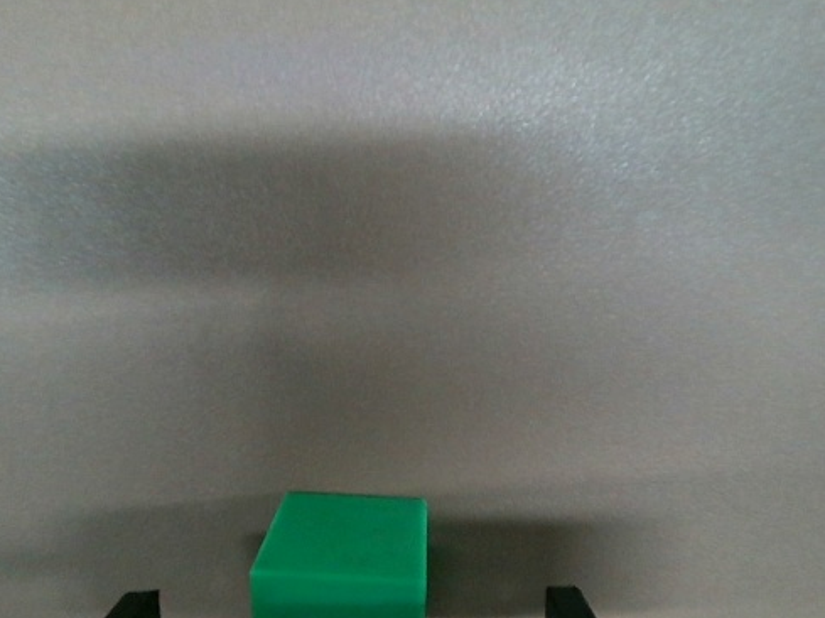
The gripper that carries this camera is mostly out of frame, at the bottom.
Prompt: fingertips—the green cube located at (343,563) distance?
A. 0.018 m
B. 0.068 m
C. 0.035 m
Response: C

